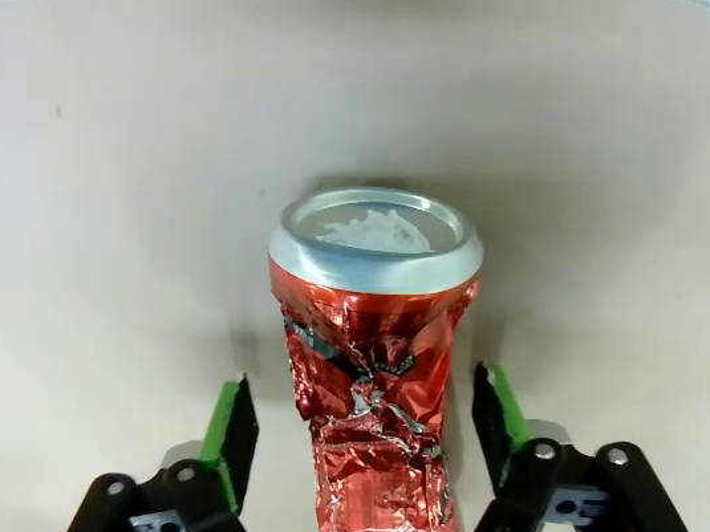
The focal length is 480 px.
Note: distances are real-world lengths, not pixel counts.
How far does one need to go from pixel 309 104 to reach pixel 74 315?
106 millimetres

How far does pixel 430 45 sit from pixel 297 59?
1.25 inches

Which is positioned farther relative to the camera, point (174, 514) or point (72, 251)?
point (72, 251)

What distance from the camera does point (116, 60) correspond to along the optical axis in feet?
0.377

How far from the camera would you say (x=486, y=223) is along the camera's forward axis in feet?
0.398

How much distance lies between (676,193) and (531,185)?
0.138 ft

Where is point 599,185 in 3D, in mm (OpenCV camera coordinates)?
(63, -21, 113)

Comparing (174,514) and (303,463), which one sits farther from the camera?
(303,463)

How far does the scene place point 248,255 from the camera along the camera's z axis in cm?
12.8

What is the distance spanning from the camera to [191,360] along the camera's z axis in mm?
142

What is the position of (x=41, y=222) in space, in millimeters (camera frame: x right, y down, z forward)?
(-102, -15, 136)

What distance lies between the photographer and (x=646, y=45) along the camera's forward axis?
0.098 meters

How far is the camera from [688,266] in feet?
0.378

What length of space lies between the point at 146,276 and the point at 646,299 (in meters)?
0.146

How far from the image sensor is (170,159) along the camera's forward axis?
122 mm

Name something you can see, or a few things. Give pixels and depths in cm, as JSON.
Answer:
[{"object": "crushed red can", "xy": [374, 384], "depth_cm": 10.6}]

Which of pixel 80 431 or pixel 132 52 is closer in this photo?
pixel 132 52

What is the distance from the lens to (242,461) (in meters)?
0.116
